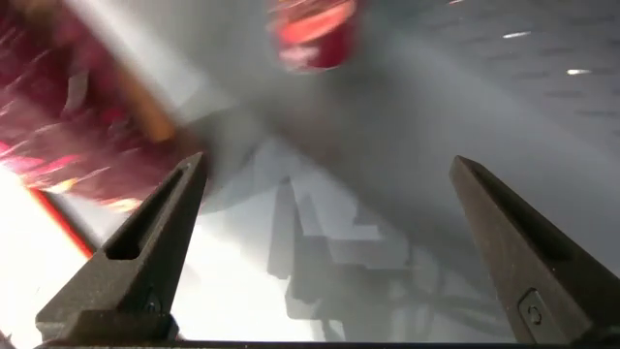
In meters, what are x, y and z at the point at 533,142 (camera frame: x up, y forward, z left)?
(0.025, 0.254, -0.182)

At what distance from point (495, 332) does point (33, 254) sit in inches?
13.20

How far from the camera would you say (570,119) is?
0.829 ft

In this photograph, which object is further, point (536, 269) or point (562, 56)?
point (562, 56)

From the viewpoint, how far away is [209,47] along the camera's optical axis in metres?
0.29

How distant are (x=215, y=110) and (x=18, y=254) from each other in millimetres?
185

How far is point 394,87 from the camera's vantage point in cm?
27.6

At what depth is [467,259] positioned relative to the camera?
222 mm

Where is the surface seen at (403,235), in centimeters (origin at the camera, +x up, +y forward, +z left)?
(-4.4, 22.9, -6.9)

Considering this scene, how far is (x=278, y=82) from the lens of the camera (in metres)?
0.28

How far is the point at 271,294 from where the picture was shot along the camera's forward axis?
0.701ft

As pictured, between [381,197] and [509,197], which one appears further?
[381,197]

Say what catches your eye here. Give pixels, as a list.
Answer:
- maroon can [59, 107]

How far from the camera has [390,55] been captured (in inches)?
11.32

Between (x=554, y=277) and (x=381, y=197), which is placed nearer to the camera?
(x=554, y=277)

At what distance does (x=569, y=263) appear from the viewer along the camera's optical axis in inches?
2.93

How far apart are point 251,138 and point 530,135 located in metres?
0.23

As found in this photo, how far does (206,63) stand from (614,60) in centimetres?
31.3
